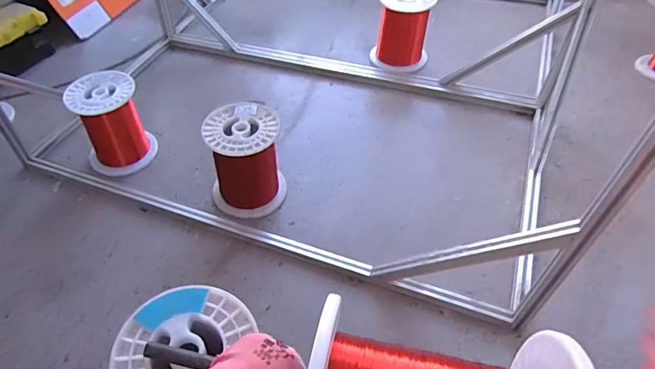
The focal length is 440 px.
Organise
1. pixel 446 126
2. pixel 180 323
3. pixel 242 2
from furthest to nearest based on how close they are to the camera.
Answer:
1. pixel 242 2
2. pixel 446 126
3. pixel 180 323

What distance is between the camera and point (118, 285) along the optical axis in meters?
1.026

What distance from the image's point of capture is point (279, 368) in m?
0.438

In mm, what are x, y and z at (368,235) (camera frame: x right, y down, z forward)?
(107, 137, 1201)

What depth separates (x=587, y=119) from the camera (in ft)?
5.446

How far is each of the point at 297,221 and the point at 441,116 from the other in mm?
653

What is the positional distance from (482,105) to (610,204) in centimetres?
88.5

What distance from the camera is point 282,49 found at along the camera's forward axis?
1.741 meters

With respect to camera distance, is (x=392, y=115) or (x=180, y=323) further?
(x=392, y=115)

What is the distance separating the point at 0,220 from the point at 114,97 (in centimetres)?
44.9

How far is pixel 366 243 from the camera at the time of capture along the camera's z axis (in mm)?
1189

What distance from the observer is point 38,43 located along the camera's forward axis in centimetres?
162.7

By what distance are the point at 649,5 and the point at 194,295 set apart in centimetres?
228.8

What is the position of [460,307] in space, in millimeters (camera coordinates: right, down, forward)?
(298, 281, 1029)

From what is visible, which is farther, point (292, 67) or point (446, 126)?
point (292, 67)

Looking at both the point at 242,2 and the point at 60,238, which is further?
the point at 242,2

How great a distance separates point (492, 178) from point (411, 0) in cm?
69.2

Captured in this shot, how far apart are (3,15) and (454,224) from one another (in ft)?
5.795

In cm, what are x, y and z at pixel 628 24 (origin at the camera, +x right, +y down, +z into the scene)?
(122.0, -64.9, 202.3)

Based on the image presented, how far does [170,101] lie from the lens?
152.0 cm

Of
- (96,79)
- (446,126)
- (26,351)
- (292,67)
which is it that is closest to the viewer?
(26,351)

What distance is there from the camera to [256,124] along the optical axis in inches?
44.22

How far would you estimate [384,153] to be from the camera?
1422 mm
